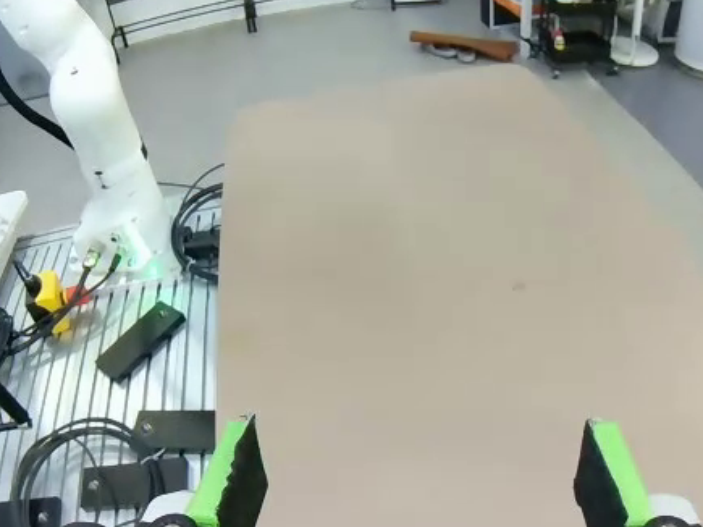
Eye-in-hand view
What's the z-distance of the metal grate located at <84, 401> from the camera in inches?
About 31.5 inches.
Report the point-to-point distance between the spot at pixel <34, 70> and the metal grate located at <84, 401>. Answer in inches.
It comes to 143.9 inches.
What's the distance from my viewpoint to the spot at pixel <209, 41> in inches?
Close to 152.6 inches.
Which of the spot at pixel <616, 113> and the spot at pixel <387, 455> is at the greater distance from the camera?
The spot at pixel <616, 113> lies farther out.
The spot at pixel <291, 456> — depth in inches?
I'd say 21.3 inches.
Let me know how far beyond the spot at pixel <149, 489> the spot at pixel <34, 70> sits along the viewing direction. Answer in inches.
Depth difference is 113.9 inches.
If I'm looking through this camera, how far away is the spot at pixel <199, 456> in inches?
27.9 inches.
